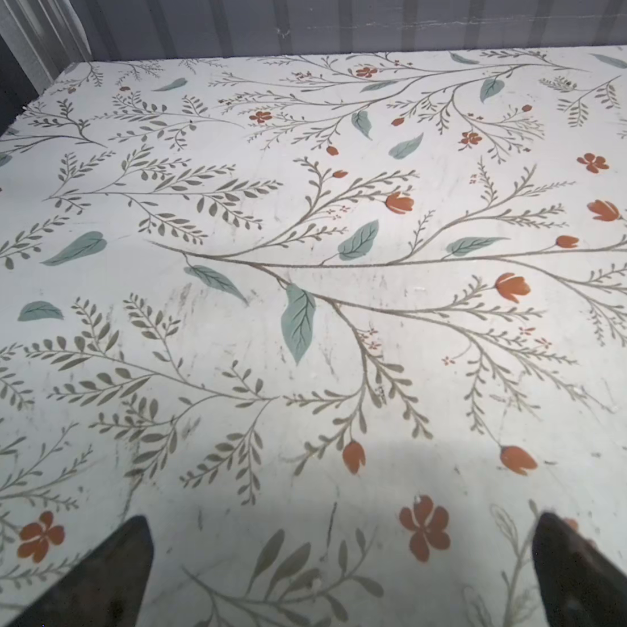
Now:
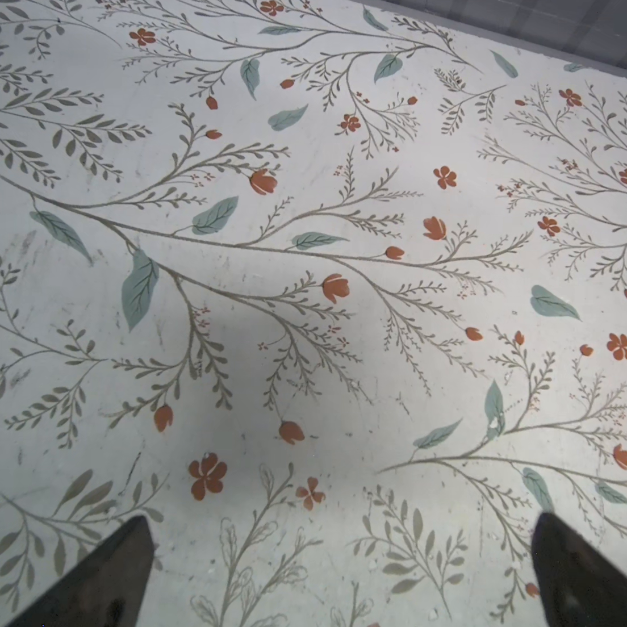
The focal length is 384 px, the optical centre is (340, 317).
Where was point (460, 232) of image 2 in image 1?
out of view
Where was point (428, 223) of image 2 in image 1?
[594, 207]
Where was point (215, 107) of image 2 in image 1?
[336, 153]
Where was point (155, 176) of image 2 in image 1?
[293, 218]
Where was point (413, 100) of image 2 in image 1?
[527, 108]
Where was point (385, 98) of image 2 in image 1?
[498, 112]
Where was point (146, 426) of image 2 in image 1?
[335, 468]
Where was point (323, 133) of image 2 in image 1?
[446, 151]
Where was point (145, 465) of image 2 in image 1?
[345, 519]
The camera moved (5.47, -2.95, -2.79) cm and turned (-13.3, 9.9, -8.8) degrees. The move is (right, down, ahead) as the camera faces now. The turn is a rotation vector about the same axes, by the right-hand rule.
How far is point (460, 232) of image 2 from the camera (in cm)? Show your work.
Same point in image 1: out of view, so can't triangulate
Depth ≈ 23.5 cm
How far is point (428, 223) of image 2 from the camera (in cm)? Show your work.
Same point in image 1: (594, 207)
Lens distortion: small, but non-square pixels can throw off triangulation
Depth ≈ 23.3 cm
